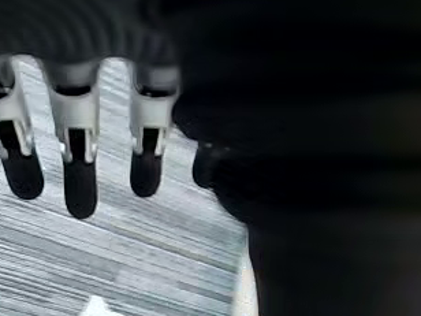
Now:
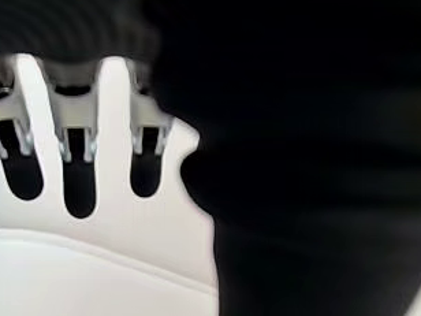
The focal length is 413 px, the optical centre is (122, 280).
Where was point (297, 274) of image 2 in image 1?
on the gripper
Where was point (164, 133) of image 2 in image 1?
on the gripper
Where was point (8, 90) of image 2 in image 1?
on the gripper
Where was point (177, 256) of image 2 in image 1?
out of view
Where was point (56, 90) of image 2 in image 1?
on the gripper
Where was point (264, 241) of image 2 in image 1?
on the gripper
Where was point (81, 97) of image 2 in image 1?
on the gripper
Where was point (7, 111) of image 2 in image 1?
on the gripper
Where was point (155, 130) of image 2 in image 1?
on the gripper
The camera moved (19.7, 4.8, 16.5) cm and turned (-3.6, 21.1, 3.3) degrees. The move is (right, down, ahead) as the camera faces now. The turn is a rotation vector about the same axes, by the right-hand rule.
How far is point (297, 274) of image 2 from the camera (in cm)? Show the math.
Match in image 1: it moves with the camera, so can't triangulate
Estimated depth ≈ 6.0 cm
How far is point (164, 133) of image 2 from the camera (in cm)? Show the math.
Match in image 1: it moves with the camera, so can't triangulate
Estimated depth ≈ 14.5 cm
